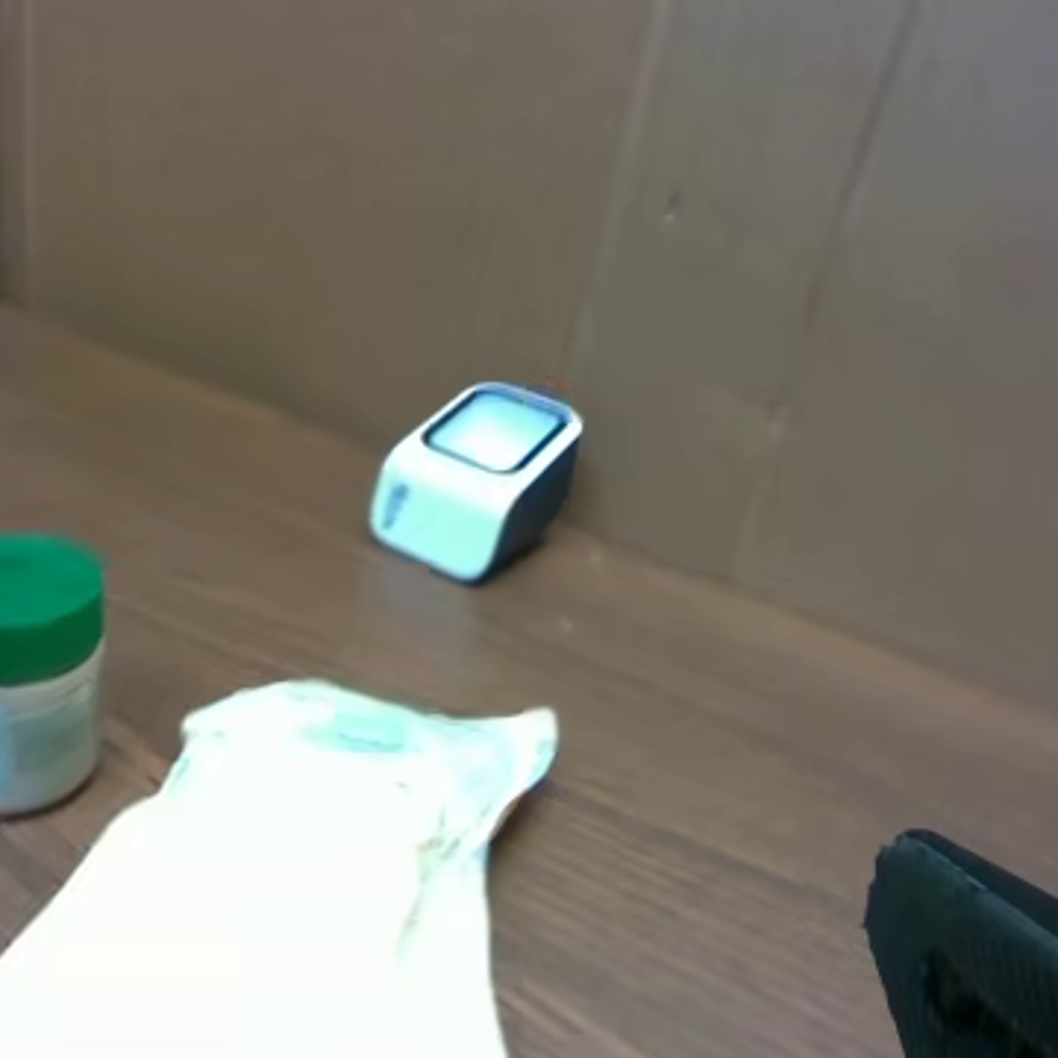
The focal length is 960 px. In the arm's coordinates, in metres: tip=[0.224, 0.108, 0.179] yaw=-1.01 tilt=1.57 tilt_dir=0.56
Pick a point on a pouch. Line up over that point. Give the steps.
Pouch: at (283, 880)
Where the gripper would land: below the image
Offset right in the image ≈ -0.017 m
Offset up in the image ≈ 0.159 m
Image right, in the arm's axes = (cos(yaw), sin(yaw)) = (cos(-1.01), sin(-1.01)) = (0.532, -0.847)
Image up, in the arm's axes = (-sin(yaw), cos(yaw)) = (0.847, 0.532)
Move = offset right × image right + offset up × image up = -0.017 × (0.532, -0.847) + 0.159 × (0.847, 0.532) = (0.126, 0.099) m
Target = tip + move = (0.224, 0.108) + (0.126, 0.099) = (0.350, 0.207) m
Length of the move = √(0.126² + 0.099²) = 0.160 m
Already lined up (within 0.02 m)? 0.160 ≥ 0.02, so no
